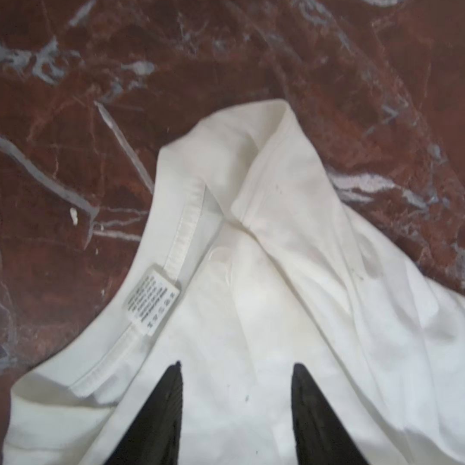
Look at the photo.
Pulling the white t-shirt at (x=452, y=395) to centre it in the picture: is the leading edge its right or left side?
left

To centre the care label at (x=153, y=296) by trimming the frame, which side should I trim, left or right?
right

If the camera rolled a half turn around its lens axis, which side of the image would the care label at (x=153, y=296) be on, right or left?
right

